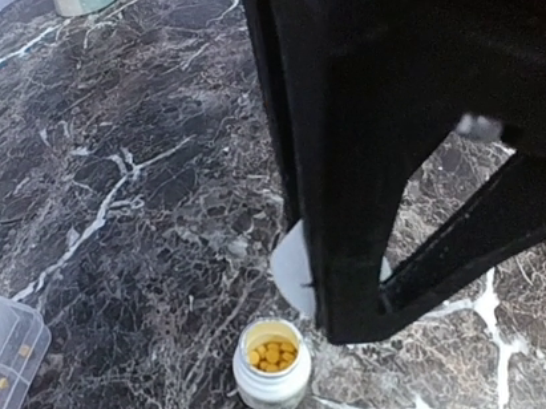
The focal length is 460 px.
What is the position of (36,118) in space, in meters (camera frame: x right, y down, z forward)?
(-0.183, -0.070, 0.320)

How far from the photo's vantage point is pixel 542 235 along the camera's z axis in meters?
0.067

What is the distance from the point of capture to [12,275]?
22.4cm

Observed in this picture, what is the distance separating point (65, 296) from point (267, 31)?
0.616 ft

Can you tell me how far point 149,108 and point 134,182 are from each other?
0.251 ft

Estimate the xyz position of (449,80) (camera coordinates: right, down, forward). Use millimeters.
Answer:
(15, -11, 35)

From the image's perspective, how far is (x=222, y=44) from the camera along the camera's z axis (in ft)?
1.261

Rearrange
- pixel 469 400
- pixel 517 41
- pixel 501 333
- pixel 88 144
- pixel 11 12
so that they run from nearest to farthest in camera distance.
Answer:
pixel 517 41 < pixel 469 400 < pixel 501 333 < pixel 88 144 < pixel 11 12

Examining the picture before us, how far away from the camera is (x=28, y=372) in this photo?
18.6cm

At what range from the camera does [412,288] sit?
0.083m

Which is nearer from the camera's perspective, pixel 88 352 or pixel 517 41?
pixel 517 41

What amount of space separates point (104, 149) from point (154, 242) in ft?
0.303

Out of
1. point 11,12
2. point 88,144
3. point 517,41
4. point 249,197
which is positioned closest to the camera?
point 517,41

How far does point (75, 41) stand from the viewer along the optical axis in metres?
0.404

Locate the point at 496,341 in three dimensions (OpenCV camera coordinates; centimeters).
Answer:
(11.0, 6.5, 19.8)

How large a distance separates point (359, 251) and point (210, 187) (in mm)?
208

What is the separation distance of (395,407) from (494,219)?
0.447ft

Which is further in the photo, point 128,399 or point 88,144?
point 88,144

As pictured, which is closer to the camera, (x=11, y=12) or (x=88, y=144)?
(x=88, y=144)

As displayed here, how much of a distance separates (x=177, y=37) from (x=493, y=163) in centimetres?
28.9

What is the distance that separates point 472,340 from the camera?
199mm

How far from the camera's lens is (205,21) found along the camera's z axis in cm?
41.7

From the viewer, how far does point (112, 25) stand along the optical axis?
16.65 inches
